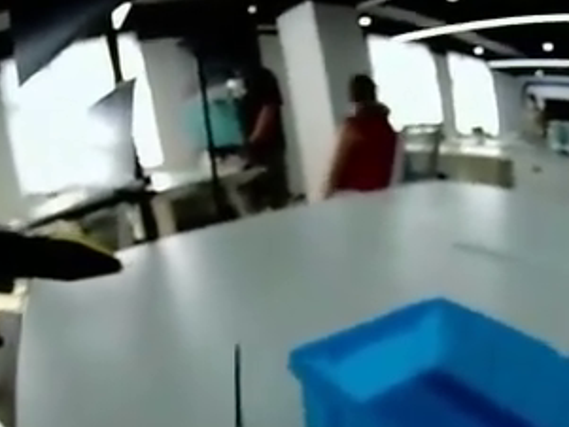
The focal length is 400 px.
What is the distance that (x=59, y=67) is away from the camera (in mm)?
3679

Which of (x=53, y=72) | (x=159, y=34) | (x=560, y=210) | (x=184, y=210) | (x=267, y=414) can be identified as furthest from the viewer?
(x=159, y=34)

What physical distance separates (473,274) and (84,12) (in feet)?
3.014

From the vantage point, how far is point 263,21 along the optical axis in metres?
4.549

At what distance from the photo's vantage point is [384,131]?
186.8 centimetres

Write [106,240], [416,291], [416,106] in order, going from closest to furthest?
[416,291] < [106,240] < [416,106]

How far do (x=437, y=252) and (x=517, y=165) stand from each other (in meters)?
2.440

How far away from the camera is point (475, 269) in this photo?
44.9 cm

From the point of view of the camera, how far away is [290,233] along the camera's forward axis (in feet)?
2.279

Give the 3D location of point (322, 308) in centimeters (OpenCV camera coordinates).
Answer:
(3.7, 9.1, 38.0)

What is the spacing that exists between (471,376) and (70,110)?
14.632 ft

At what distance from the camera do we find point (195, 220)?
2809 millimetres

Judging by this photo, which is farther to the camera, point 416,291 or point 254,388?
point 416,291

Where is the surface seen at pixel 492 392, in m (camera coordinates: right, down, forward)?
(0.131, 0.100, 0.205)

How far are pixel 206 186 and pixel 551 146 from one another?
4.562 metres

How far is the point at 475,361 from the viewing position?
0.220 m

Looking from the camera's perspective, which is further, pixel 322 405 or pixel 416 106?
pixel 416 106

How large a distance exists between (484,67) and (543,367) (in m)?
6.738

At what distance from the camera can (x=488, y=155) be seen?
2.929m

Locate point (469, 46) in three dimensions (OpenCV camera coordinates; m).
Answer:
(2.863, -2.758, 5.432)

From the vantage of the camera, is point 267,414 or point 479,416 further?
point 267,414

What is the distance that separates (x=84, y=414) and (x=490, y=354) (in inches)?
11.02

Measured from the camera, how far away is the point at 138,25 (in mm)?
4044
